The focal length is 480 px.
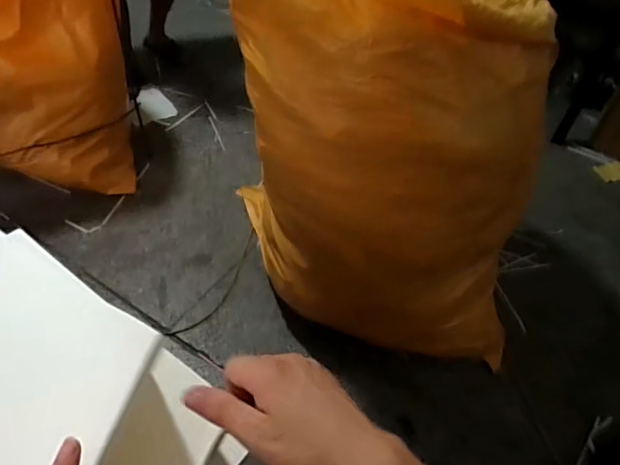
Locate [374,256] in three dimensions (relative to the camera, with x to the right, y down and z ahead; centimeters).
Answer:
(15.9, 5.8, 119.5)

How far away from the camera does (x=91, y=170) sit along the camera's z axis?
1668 mm

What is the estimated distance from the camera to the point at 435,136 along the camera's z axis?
98.3 centimetres

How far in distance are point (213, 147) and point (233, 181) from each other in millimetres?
228

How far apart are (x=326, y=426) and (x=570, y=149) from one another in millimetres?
2113

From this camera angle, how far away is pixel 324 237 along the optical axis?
1182mm

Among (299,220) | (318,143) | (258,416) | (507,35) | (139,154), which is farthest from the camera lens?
(139,154)

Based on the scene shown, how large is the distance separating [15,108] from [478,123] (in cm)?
142.6

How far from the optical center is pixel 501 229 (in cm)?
122.5

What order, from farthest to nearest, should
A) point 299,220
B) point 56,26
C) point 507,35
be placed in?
point 56,26 → point 299,220 → point 507,35

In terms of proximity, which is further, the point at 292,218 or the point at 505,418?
the point at 505,418

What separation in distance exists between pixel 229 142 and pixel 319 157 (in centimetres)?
106.1

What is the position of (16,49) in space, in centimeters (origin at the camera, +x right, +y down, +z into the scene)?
(-94.4, -59.1, 151.1)

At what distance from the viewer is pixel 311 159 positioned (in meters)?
1.068

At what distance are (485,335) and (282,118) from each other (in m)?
0.874

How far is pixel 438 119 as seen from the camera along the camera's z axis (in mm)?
966

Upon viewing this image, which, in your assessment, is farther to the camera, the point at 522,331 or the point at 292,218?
the point at 522,331

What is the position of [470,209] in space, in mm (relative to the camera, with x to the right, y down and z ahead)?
(370, -53, 1119)

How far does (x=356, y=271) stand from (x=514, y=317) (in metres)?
0.661

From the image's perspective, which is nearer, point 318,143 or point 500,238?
point 318,143

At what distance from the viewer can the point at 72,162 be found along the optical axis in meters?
1.630

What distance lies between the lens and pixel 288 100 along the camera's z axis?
1.012 metres

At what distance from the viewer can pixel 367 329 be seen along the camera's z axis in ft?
4.565
